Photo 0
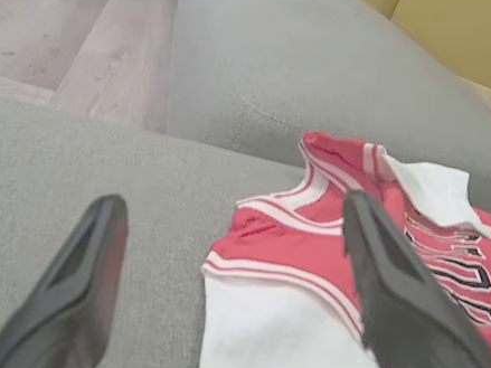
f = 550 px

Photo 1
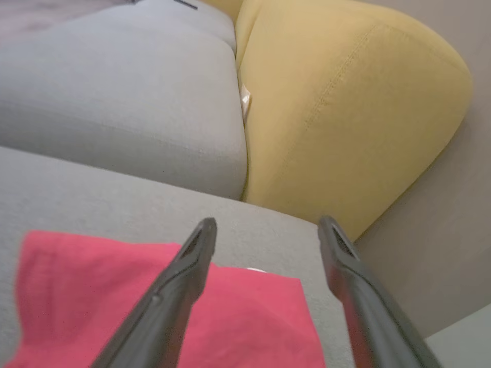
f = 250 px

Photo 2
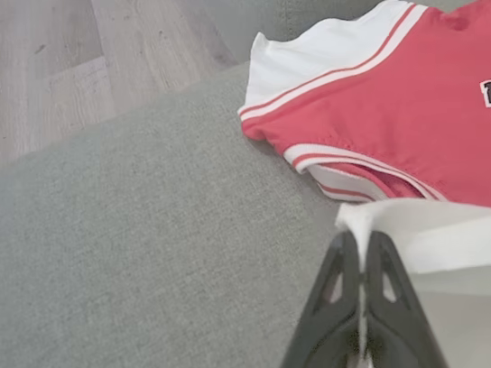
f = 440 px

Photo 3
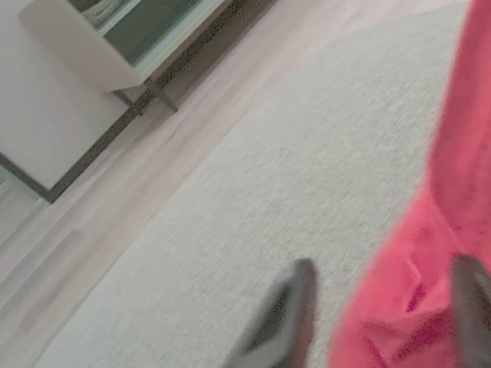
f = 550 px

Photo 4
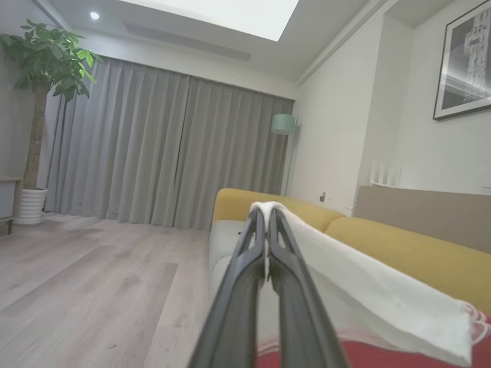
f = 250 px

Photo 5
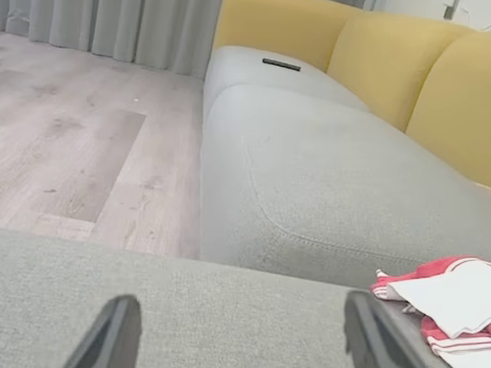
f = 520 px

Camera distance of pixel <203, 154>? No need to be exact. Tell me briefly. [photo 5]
Roughly 142cm.
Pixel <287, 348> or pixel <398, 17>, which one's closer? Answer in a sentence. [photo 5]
Pixel <287, 348> is closer to the camera.
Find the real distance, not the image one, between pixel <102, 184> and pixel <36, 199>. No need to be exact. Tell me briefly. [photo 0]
Roughly 5cm in a straight line.
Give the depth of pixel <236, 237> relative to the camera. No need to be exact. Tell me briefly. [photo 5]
Roughly 73cm.
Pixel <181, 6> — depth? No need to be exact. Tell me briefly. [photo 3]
Maybe 215cm.
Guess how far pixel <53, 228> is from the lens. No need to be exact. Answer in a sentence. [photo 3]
The depth is 202cm.
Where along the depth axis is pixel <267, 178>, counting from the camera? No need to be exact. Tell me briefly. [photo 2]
27cm or so.
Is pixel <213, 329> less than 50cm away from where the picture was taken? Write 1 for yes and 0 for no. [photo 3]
1
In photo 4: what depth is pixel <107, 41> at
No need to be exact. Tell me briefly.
330cm from the camera.
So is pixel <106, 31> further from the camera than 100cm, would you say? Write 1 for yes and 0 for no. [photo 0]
1
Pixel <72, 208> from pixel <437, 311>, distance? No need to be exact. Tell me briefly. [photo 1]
Roughly 62cm in a straight line.
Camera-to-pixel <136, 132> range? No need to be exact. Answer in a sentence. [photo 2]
It's roughly 35cm from the lens.
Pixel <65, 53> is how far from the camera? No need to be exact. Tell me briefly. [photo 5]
Somewhere near 338cm.
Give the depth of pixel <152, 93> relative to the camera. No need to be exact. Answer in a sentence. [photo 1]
It's about 57cm away.
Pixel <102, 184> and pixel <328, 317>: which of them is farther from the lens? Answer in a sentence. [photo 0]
I think pixel <102, 184>.
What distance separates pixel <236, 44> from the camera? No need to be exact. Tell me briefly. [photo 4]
305cm.
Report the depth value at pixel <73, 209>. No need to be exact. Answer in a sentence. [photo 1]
It's 27cm away.
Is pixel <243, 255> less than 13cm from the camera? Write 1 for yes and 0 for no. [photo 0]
0
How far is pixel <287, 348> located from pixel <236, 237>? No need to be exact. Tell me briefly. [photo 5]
Close to 39cm.
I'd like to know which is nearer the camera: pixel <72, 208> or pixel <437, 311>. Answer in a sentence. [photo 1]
I'd say pixel <72, 208>.
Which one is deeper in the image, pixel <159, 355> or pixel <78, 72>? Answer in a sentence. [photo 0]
Pixel <78, 72> lies farther out.
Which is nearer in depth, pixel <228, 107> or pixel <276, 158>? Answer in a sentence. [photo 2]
Pixel <276, 158> is closest.
